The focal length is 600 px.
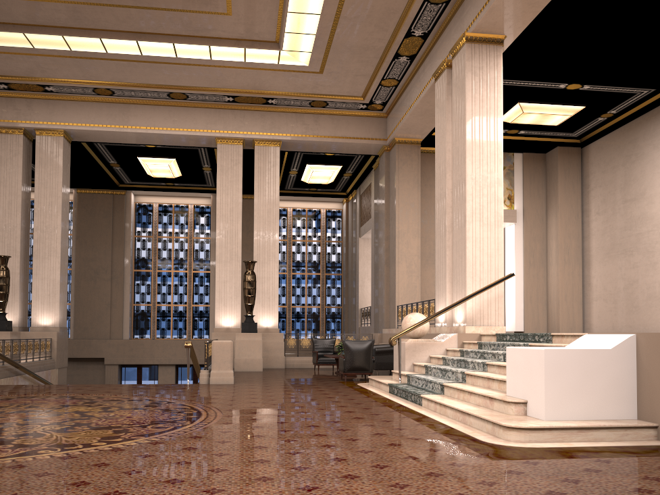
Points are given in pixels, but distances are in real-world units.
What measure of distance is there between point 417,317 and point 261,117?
345 inches

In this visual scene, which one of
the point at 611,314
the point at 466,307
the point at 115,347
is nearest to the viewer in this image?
the point at 466,307

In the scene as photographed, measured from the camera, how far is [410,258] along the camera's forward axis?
16412 mm

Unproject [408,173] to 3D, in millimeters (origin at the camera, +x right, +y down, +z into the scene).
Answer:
(2158, -2026, 16756)

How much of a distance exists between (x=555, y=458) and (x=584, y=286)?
13.9m

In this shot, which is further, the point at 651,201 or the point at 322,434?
the point at 651,201

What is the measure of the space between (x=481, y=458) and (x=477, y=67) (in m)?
8.44

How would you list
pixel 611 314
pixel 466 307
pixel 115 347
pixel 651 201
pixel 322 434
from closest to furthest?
pixel 322 434
pixel 466 307
pixel 651 201
pixel 611 314
pixel 115 347

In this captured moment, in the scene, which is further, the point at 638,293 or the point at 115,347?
the point at 115,347

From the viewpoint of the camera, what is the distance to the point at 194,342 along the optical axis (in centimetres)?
2213

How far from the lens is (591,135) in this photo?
1695 cm

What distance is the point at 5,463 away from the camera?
4083mm

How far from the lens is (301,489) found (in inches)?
135

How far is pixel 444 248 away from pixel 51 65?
1030cm

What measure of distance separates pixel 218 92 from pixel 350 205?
8.85 m

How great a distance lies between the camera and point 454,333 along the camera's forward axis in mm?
10459

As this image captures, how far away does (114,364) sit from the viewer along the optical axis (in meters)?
21.7

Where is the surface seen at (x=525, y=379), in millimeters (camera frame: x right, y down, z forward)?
(1934, 1302, 5812)

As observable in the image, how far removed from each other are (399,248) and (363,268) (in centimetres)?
548

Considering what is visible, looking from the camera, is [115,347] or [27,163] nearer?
[27,163]

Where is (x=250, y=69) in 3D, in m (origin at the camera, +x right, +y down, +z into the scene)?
(-1.91, -4.27, 14.87)

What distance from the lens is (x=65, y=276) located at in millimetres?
16175

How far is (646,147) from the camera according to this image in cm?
1487
